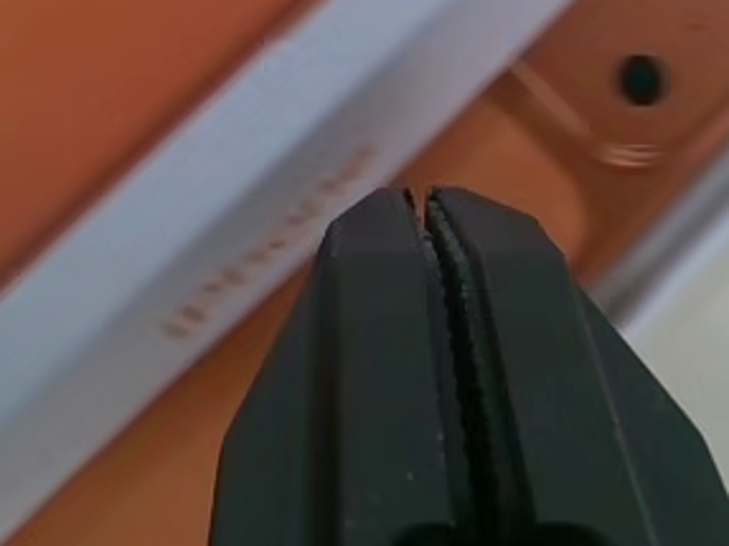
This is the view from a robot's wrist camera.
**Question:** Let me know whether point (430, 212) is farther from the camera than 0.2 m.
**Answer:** nope

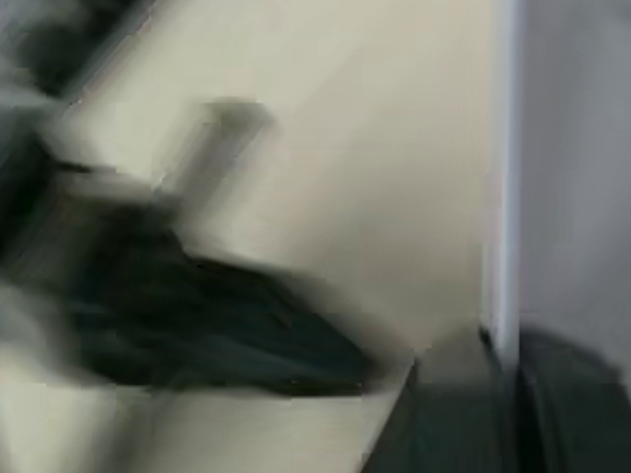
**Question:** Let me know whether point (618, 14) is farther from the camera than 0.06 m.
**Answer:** yep

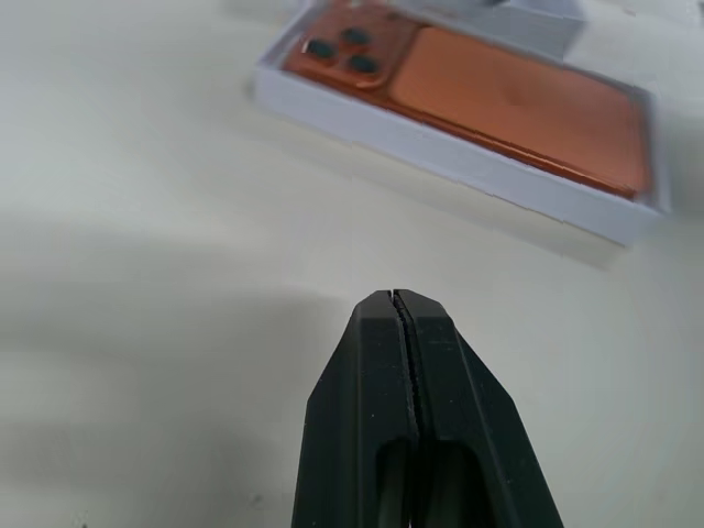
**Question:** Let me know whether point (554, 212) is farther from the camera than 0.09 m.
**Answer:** yep

